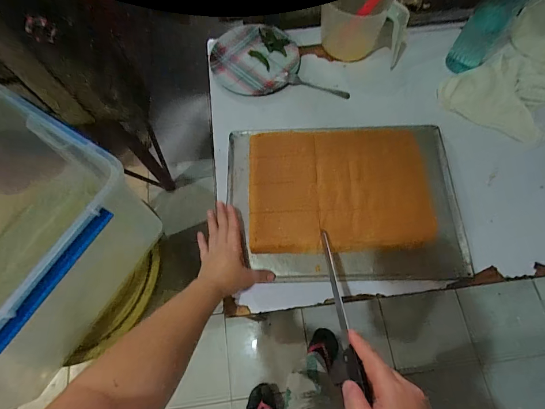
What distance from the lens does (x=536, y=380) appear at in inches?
46.20

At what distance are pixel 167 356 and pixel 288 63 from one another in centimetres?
67.2

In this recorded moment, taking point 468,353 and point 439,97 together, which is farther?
point 468,353

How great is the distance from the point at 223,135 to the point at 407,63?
46.3 cm

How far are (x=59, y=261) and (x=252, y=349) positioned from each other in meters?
0.88

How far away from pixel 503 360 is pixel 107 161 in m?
1.46

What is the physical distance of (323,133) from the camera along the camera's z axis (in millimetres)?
626

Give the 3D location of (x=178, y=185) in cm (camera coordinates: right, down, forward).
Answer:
(-43.4, -8.9, 148.2)

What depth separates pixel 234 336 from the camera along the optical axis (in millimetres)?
1218

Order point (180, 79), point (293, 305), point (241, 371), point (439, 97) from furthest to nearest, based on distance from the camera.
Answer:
point (180, 79) > point (241, 371) > point (439, 97) > point (293, 305)

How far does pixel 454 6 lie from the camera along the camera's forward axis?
0.68m

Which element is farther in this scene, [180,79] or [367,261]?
[180,79]

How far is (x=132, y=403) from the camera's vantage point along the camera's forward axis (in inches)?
12.16

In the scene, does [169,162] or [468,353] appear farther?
[169,162]

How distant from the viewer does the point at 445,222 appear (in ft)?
2.02

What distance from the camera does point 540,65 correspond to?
2.396 ft

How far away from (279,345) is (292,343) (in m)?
0.05

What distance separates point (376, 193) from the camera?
0.57 m

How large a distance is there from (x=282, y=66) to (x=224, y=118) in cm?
19.6

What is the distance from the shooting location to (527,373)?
119.0 centimetres

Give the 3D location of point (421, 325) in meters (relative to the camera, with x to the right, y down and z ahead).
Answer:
(0.588, 0.479, 1.271)

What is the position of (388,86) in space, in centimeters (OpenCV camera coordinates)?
(26.6, -27.0, 73.9)

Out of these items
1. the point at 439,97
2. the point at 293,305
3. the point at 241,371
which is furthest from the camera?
the point at 241,371
